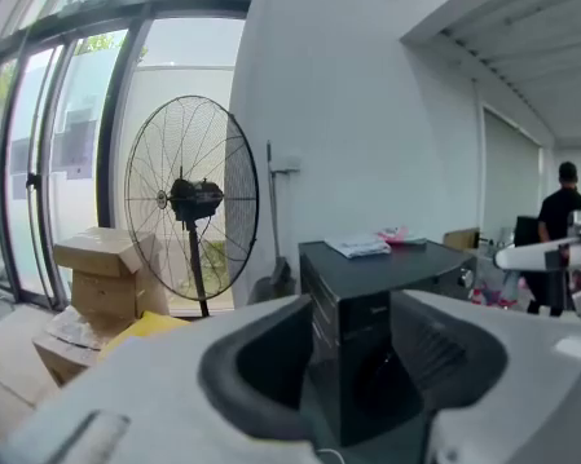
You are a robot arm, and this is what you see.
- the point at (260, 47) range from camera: 0.849 m
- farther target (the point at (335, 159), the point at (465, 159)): the point at (465, 159)
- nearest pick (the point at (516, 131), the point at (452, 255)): the point at (452, 255)
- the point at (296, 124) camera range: 1.001 m
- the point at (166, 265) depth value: 1.076 m
